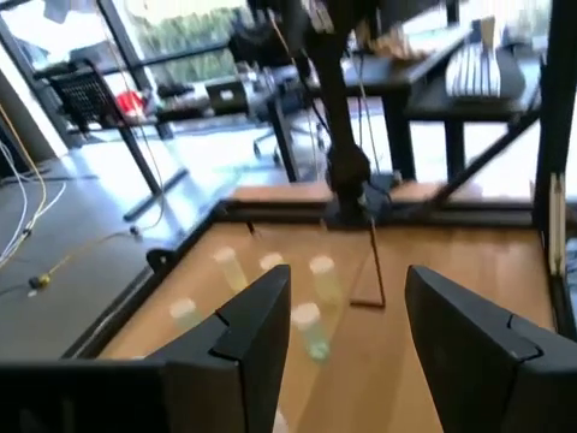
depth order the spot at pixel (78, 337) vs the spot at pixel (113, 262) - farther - The spot at pixel (113, 262)
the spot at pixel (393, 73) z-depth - 1.16 metres
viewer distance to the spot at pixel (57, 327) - 2.24 metres
